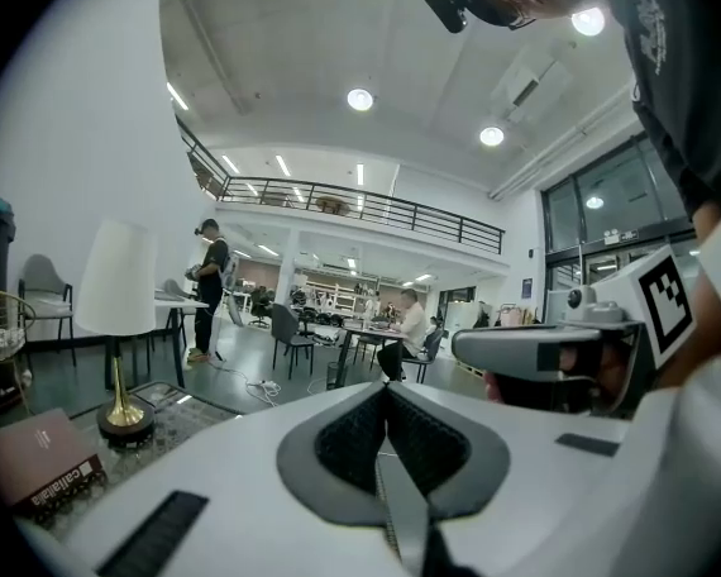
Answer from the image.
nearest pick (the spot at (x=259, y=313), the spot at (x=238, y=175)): The spot at (x=259, y=313).
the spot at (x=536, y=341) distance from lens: 0.09 meters.
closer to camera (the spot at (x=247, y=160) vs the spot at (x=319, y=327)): The spot at (x=319, y=327).
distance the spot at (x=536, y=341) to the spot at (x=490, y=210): 6.08 meters.
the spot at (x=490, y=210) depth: 4.50 meters.
